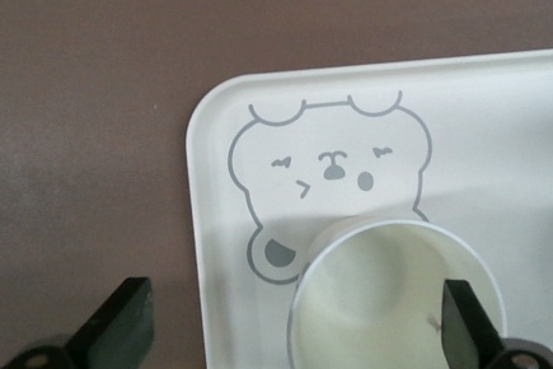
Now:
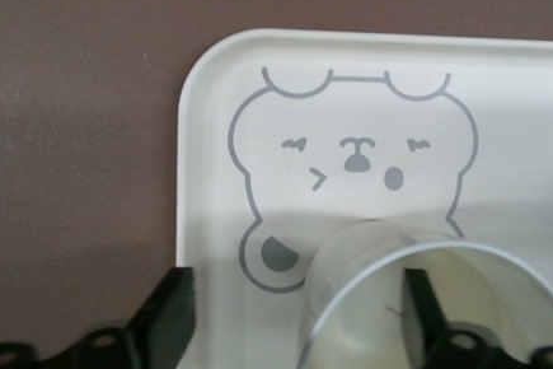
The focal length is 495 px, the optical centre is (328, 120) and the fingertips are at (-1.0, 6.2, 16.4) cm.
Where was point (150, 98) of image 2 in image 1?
[163, 140]
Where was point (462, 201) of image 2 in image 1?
[424, 193]
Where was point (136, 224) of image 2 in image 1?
[163, 241]
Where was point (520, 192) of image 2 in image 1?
[472, 180]
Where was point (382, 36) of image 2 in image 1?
[341, 68]
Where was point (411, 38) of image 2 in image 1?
[365, 67]
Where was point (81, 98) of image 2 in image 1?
[109, 146]
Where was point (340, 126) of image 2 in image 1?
[316, 144]
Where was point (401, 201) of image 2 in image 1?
[373, 199]
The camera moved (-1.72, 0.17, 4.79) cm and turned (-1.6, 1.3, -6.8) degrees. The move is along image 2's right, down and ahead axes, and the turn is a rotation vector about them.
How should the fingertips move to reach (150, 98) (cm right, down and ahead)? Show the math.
In image 1: (163, 140)
Lens distortion: small
With the camera's turn undone = (163, 140) rotated by (1.6, -1.3, 6.8) degrees = (150, 106)
Shift in y = 106 − 98 = 8 px, too small to triangulate
Estimated depth ≈ 19.5 cm
Right of the camera = (x − centre x) × depth / focal length = (150 − 328) × 19.5 / 495 = -7.0 cm
Down from the camera = (y − centre y) × depth / focal length = (98 − 120) × 19.5 / 495 = -0.9 cm
From the fingertips = (right, down, depth) − fingertips = (-7.0, -0.9, 19.5) − (-1.0, 6.2, 16.4) = (-6.0, -7.1, 3.1) cm
Would the fingertips close on that exact spot? no
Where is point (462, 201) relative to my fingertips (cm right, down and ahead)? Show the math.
In image 1: (424, 193)
Lens distortion: small
With the camera's turn undone = (424, 193) rotated by (1.6, -1.3, 6.8) degrees = (404, 189)
Shift in x = 404 − 462 = -58 px
Pixels from centre = 404 − 328 = 76 px
Depth = (focal length × move right − pixels from centre × move ahead) / shift = (495 × (-1.72) − 76 × 4.79) / (-58) = (-851.4 − 364.04) / (-58) = -1215.44 / (-58) = 21.0 cm
Right of the camera = (x − centre x) × depth / focal length = (462 − 328) × 21.0 / 495 = 5.7 cm
Down from the camera = (y − centre y) × depth / focal length = (201 − 120) × 21.0 / 495 = 3.4 cm
From the fingertips = (right, down, depth) − fingertips = (5.7, 3.4, 21.0) − (-1.0, 6.2, 16.4) = (6.7, -2.8, 4.6) cm
Would the fingertips close on that exact spot? no
